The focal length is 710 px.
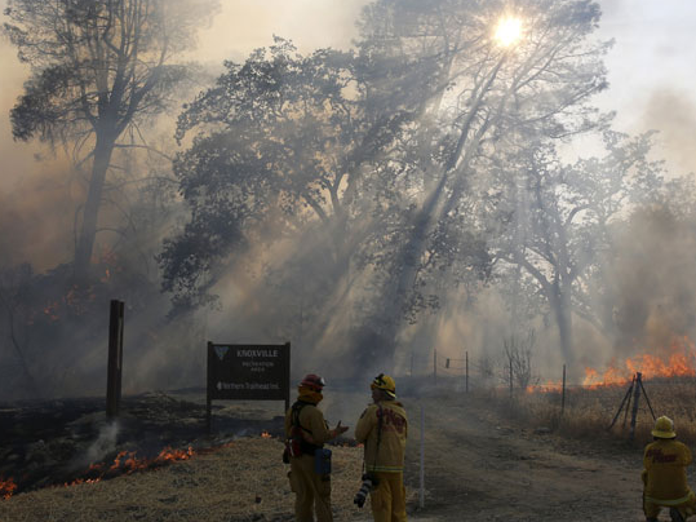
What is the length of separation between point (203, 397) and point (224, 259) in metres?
14.2

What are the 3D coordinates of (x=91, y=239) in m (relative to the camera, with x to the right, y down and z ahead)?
(-14.79, -1.23, 40.71)

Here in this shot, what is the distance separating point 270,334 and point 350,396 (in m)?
15.4

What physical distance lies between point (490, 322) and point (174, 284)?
3035cm

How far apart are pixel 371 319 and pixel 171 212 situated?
17.8 metres

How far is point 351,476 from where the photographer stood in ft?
41.4

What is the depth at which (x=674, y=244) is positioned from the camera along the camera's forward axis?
48.2m

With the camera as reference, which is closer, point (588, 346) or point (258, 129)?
point (258, 129)

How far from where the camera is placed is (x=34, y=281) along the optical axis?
127 ft

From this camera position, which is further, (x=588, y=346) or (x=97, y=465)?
(x=588, y=346)

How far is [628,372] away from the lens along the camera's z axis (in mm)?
35805

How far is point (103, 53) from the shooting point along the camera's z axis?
41755 mm

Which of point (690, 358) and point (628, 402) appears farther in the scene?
point (690, 358)

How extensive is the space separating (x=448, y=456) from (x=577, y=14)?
32927mm

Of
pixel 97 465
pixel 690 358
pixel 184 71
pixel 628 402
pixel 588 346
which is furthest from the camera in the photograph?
pixel 588 346

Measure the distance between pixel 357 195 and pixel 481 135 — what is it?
801 cm

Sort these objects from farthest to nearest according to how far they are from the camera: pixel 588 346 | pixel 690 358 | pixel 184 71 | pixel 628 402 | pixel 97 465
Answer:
pixel 588 346 > pixel 184 71 > pixel 690 358 > pixel 628 402 > pixel 97 465

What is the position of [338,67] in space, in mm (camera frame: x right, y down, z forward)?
(-515, -10907, 40131)

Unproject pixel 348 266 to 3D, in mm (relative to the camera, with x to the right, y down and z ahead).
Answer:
(-6, 328, 40607)

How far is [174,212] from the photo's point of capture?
49183mm

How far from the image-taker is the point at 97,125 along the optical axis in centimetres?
4214

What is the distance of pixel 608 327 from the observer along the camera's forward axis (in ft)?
154

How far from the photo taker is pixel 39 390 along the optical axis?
34.5 metres
